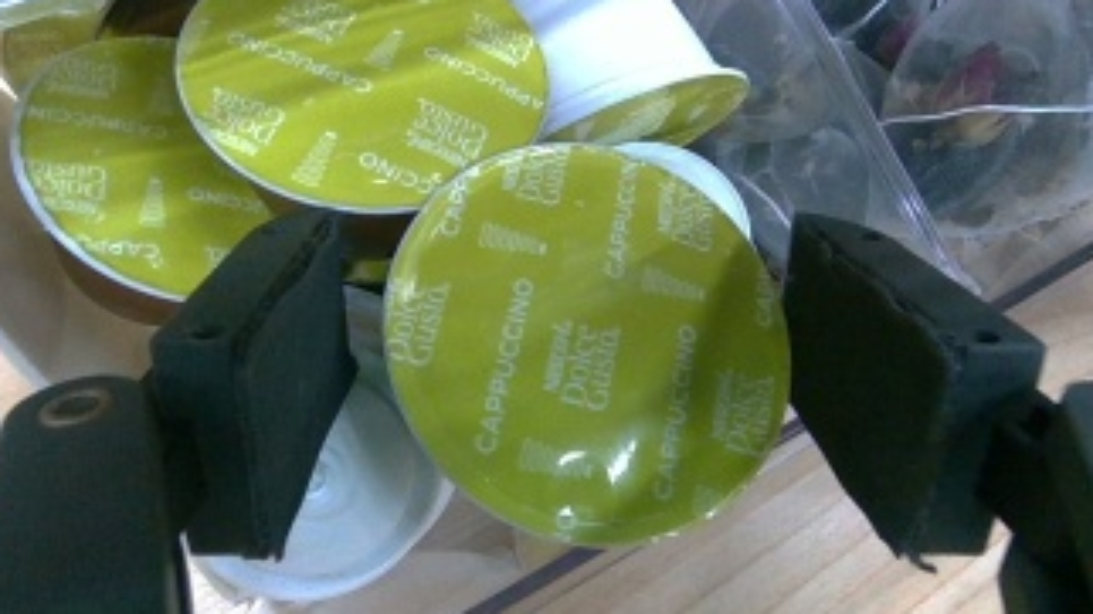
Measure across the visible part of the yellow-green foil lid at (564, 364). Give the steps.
Physical span ~ 4.4 cm
Edge pixels: (451, 478), (717, 212)
Span in pixels = sqrt((717 - 451)**2 + (478 - 212)**2) = 376 px
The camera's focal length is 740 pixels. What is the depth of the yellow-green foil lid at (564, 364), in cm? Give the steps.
Depth = focal length * physical span / span in pixels = 740 * 4.4 / 376 = 8.7 cm
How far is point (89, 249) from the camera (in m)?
0.10
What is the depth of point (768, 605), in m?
0.16
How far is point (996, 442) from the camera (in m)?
0.07
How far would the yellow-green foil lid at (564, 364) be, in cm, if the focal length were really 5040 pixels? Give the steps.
Depth = focal length * physical span / span in pixels = 5040 * 4.4 / 376 = 59.0 cm
